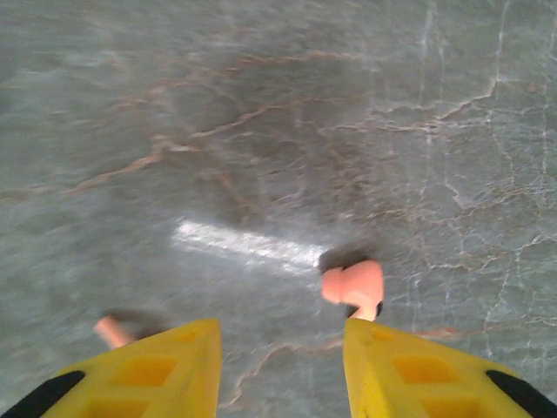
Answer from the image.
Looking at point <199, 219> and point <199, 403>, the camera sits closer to point <199, 403>.
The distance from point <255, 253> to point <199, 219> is 2.4 centimetres.
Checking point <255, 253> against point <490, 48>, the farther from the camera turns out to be point <255, 253>.
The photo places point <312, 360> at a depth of 14.6 centimetres.
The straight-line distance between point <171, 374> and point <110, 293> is 8.8 centimetres.
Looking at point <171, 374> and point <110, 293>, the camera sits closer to point <171, 374>.
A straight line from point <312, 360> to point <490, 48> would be 13.1 centimetres long.
